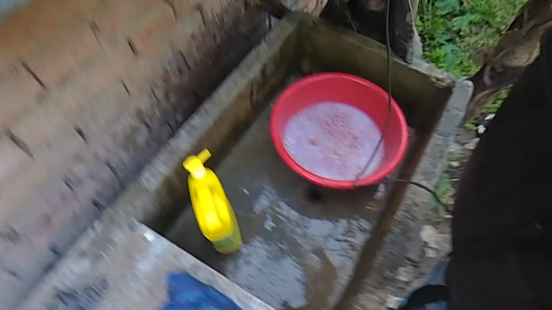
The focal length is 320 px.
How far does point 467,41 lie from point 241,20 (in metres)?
1.515

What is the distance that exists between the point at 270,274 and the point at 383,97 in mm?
579

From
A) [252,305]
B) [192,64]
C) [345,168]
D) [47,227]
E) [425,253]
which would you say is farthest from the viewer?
[425,253]

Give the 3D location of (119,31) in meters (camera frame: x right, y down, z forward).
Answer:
(-0.276, -0.219, 0.569)

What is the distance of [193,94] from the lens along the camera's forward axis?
853 mm

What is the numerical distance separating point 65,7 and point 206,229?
428 mm

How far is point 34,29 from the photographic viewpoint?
1.464ft

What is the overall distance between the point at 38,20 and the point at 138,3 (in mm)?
181

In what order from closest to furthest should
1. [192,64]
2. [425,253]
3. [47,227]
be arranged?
[47,227]
[192,64]
[425,253]

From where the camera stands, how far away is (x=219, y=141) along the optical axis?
821 mm

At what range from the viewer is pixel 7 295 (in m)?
0.587

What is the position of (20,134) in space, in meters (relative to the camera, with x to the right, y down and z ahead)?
(-0.389, -0.031, 0.491)

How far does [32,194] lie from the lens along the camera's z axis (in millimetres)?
552

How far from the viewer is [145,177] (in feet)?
2.126

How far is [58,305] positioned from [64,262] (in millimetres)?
73

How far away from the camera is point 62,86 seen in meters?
0.519

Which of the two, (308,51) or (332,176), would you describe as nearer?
(332,176)

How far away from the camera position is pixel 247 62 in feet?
2.625

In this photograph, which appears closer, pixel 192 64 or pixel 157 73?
pixel 157 73

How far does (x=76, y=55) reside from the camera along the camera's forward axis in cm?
51.7

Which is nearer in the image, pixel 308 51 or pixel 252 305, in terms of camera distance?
pixel 252 305

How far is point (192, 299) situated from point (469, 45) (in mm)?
1971

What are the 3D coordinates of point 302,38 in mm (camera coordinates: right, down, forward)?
(72, -320, 886)
